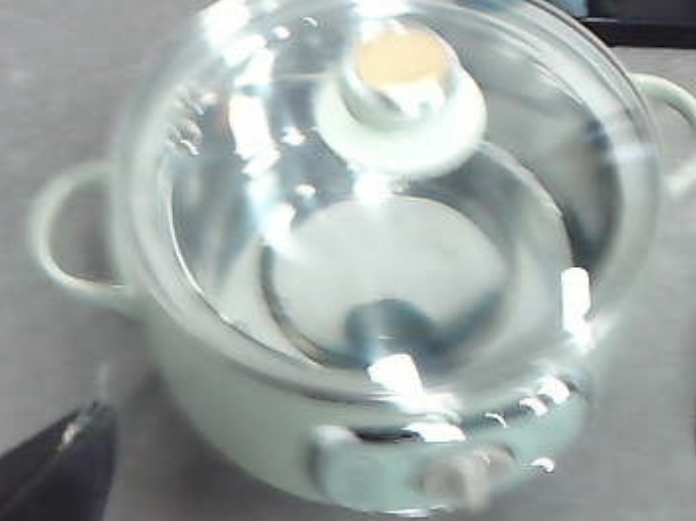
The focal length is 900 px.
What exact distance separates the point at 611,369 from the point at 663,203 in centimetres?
14.0

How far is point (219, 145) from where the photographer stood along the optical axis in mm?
442

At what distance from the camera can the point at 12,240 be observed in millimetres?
550

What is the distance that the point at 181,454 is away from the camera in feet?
1.558

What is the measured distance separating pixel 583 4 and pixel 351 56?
26.4cm

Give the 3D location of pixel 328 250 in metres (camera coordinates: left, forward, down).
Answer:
(0.011, 0.504, -0.006)

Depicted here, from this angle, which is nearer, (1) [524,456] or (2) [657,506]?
(1) [524,456]

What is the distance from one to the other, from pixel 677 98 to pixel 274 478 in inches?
10.49

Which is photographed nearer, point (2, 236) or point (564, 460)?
point (564, 460)

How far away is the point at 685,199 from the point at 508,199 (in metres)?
0.133

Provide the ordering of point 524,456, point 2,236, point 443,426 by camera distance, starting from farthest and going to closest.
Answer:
point 2,236 > point 524,456 > point 443,426

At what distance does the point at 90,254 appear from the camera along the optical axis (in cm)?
54.3

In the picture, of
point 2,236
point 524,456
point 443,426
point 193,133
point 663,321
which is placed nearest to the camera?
point 443,426

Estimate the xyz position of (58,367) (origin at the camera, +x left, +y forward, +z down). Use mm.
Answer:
(155, 505, 57)

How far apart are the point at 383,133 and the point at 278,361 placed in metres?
0.098

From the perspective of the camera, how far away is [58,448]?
0.114 m

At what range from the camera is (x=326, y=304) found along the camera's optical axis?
489 millimetres

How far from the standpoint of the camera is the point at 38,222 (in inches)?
15.77

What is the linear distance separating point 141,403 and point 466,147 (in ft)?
0.779

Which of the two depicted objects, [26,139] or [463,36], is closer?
[463,36]

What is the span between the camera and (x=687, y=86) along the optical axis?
60.2 cm

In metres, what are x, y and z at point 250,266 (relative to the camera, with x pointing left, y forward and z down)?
(0.051, 0.486, 0.003)

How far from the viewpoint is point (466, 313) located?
482 mm
